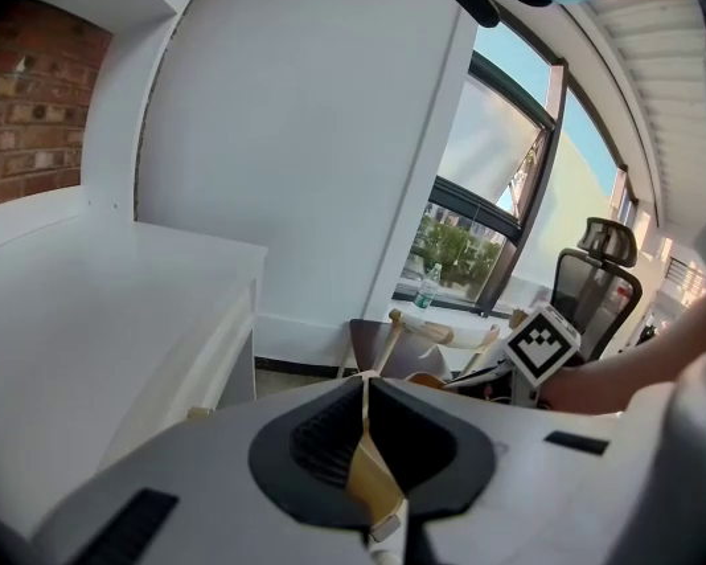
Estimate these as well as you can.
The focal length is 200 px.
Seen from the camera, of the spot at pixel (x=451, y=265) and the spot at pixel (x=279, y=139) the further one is the spot at pixel (x=451, y=265).
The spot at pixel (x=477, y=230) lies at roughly 1143 millimetres from the camera.
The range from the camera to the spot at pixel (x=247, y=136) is 548 millimetres.
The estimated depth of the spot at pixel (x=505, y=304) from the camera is 1406 millimetres.
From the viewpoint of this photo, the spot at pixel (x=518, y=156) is 1002 millimetres away.
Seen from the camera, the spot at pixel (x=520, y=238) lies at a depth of 1069 millimetres.
